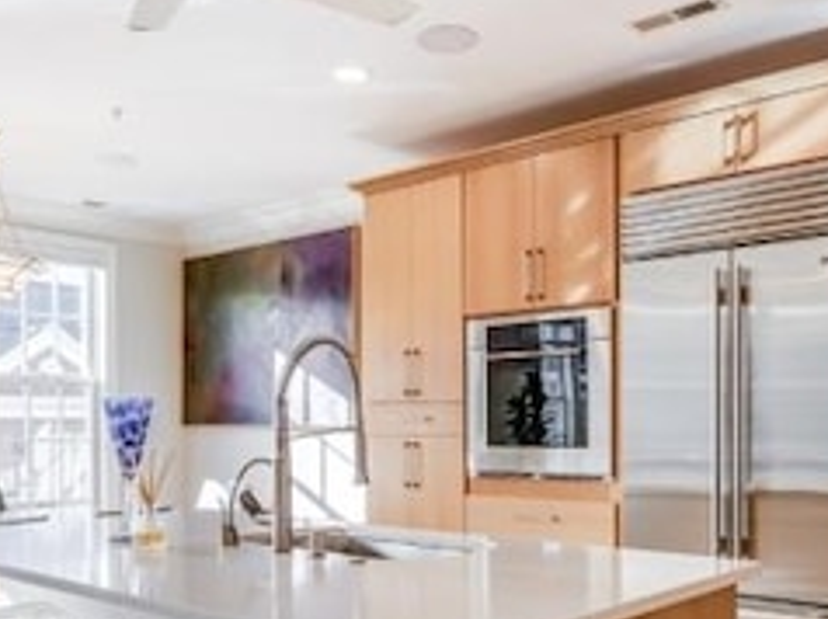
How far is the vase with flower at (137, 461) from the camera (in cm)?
239.8
